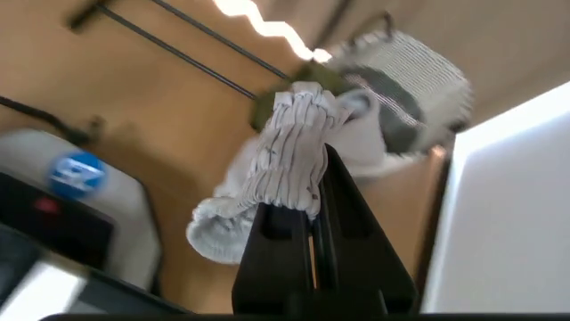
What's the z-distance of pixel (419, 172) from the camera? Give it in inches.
Pixel (419, 172) sits about 46.9 in away.
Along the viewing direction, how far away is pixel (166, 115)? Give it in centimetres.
Its depth is about 91.8 cm.
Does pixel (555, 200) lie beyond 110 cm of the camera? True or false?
false
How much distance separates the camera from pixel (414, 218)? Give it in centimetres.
111.9 cm.
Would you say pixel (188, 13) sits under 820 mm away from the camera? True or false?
false
